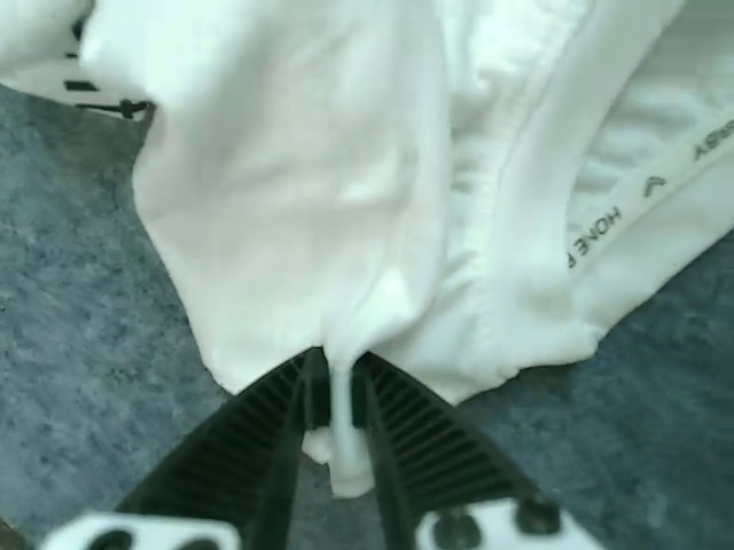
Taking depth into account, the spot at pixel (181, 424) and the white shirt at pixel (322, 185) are 9 cm apart.
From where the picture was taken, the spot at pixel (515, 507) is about 8 cm away.
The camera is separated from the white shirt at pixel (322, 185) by 12 cm.
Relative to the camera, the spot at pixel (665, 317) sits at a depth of 14 cm.
